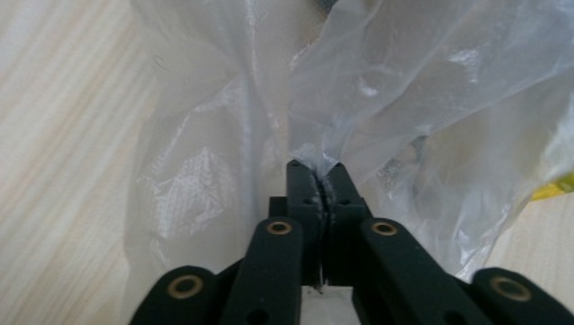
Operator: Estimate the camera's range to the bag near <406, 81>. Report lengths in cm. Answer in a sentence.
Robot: From the lens, the bag near <406, 81> is about 13.5 cm away.
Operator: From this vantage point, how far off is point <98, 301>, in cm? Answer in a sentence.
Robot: Point <98, 301> sits 12.6 cm from the camera.
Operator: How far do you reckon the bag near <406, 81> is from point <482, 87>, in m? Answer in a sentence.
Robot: The estimated distance from point <482, 87> to the bag near <406, 81> is 0.040 m.
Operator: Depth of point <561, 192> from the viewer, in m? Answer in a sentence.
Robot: In camera coordinates, point <561, 192> has a depth of 0.135 m.
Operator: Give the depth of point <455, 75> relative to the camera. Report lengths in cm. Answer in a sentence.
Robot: The camera sees point <455, 75> at a depth of 13.9 cm.
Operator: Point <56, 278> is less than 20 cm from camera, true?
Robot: yes
